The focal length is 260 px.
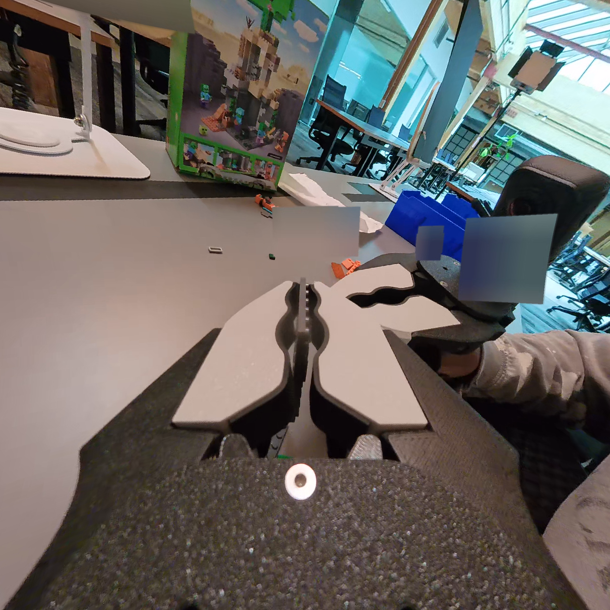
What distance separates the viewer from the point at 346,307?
0.107m

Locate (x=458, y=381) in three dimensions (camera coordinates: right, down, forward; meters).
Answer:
(0.156, 0.078, 0.260)

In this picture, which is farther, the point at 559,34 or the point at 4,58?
the point at 559,34

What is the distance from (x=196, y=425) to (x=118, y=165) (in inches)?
17.06

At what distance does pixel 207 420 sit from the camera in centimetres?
6.3

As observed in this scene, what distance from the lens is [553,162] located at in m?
0.144

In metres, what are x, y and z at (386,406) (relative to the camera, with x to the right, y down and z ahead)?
(0.022, 0.027, 0.068)

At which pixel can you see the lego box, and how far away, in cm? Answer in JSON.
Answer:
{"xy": [231, 99], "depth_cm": 39.0}

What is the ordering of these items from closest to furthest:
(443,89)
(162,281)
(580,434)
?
(162,281) → (580,434) → (443,89)

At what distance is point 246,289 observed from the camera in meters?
0.294

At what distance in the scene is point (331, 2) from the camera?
452.9 centimetres

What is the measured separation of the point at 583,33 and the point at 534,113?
1.038m

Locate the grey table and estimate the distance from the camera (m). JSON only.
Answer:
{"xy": [115, 280], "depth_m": 0.230}

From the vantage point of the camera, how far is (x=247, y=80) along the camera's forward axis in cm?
38.3

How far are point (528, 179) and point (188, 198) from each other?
389 millimetres

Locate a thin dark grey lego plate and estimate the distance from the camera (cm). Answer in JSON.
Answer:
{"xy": [302, 330], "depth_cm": 12.7}

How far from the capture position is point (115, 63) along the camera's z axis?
122.34 inches

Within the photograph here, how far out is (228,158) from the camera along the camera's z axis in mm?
442

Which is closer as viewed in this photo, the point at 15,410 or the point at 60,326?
the point at 15,410

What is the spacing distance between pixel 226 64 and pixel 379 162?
455.2cm
